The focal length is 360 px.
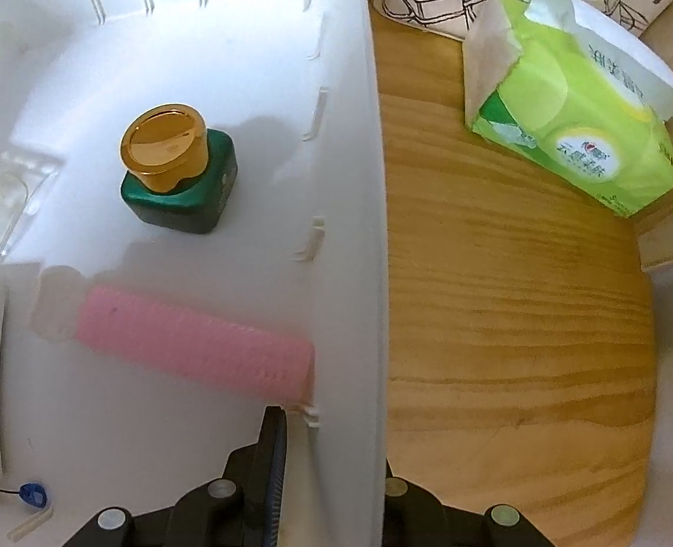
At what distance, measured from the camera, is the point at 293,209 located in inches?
5.99

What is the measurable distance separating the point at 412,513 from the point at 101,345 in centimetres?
11.5

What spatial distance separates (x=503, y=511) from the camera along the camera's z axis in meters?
0.061

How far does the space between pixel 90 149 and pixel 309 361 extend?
15.2 cm

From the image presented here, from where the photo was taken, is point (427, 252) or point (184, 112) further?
point (427, 252)

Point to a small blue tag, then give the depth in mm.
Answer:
(33,494), 98 mm

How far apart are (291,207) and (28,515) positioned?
7.65 inches

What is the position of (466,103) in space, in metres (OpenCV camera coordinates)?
(0.075, -0.099, 0.184)

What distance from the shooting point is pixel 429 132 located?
0.180 m

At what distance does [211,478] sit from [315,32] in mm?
236

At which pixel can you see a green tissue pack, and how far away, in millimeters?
(580,112), 137 millimeters

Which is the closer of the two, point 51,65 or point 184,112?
point 184,112

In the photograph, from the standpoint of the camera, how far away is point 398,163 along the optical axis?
0.171 m

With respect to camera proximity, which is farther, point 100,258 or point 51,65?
point 51,65

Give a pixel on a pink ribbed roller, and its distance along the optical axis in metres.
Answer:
(196, 343), 0.113 metres

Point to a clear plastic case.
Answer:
(1,207)

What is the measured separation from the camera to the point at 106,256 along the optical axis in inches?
5.33

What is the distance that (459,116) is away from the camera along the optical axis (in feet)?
0.616

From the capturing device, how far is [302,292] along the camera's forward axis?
14.3 centimetres

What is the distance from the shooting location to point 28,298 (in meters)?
0.124

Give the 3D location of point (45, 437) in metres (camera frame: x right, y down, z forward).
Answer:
(-0.127, 0.068, 0.109)

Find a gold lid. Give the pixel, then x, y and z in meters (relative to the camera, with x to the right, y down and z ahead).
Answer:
[175,171], at (-0.052, -0.035, 0.109)
